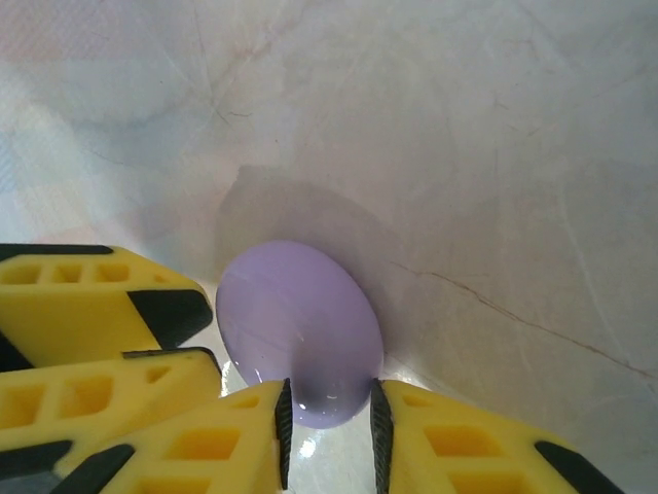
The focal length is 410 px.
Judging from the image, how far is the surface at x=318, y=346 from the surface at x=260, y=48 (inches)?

3 in

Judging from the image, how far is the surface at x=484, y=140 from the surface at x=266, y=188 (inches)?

2 in

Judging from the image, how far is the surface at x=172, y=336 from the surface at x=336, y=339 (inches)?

3 in

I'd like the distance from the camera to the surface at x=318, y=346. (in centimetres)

9 cm

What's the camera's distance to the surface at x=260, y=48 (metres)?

0.09 m

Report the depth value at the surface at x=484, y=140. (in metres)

0.07 m

